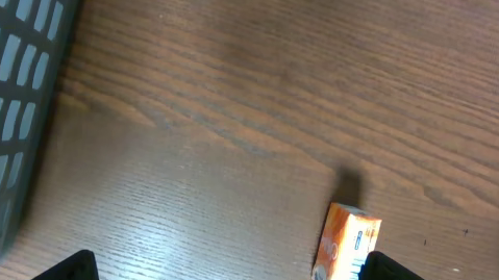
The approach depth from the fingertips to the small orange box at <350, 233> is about 0.122 m.
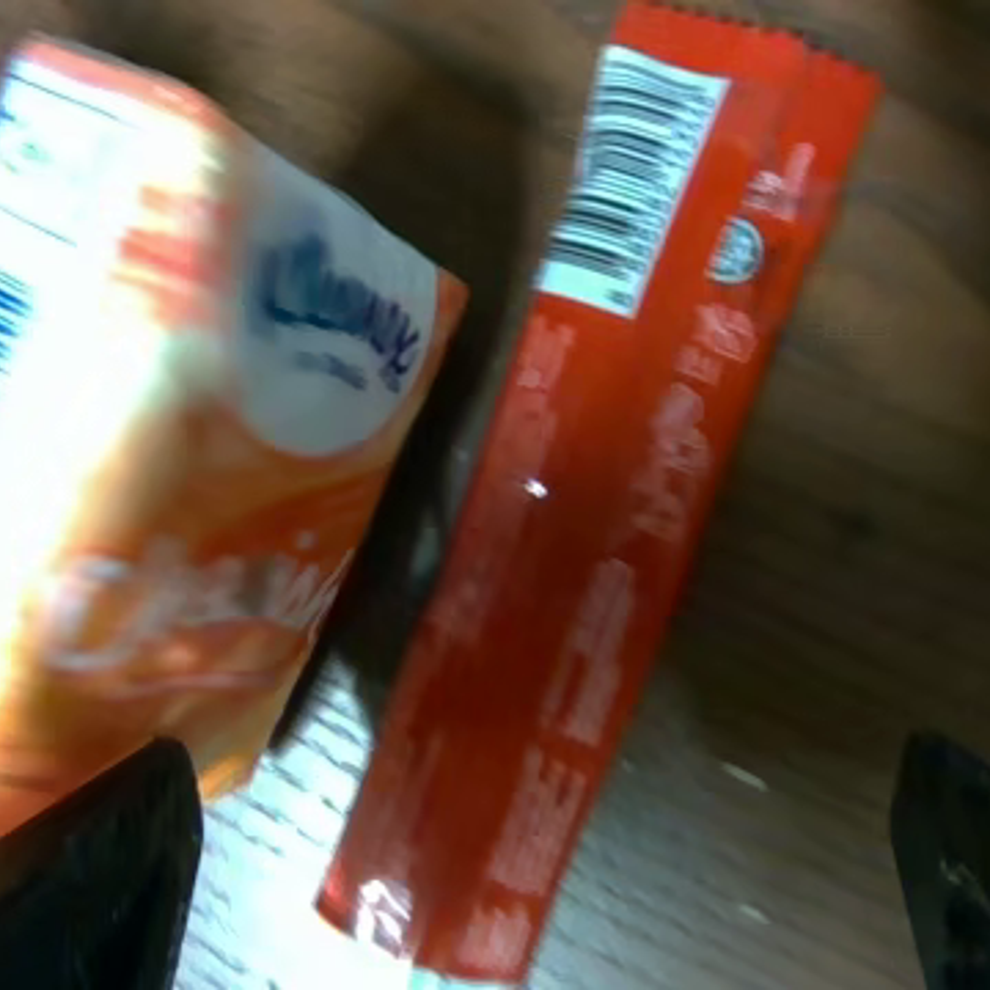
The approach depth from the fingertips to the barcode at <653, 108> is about 0.045 m.
